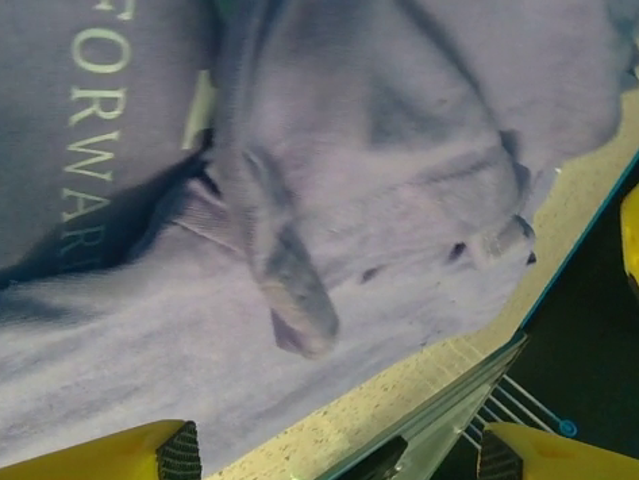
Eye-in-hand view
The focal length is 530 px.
**I'd like the distance from the camera to the spot at pixel (x=351, y=52).**
100 mm

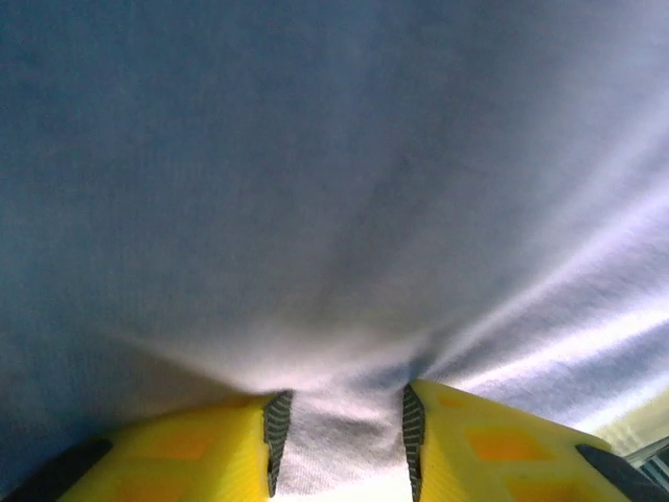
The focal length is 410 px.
**I'd like the distance from the camera to the spot at pixel (x=183, y=429).**
70 mm

